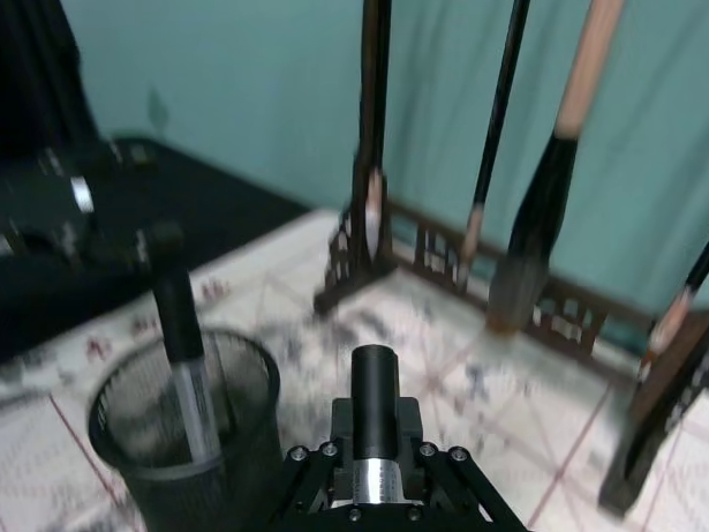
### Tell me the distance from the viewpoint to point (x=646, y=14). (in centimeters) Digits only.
28.2

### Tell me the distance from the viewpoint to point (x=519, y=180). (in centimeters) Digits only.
39.0

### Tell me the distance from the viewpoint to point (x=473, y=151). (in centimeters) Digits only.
40.9

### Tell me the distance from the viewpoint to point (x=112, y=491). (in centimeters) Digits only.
23.4

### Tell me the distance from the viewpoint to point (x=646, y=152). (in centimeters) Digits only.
31.9

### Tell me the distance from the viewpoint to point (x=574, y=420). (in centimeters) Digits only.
26.9

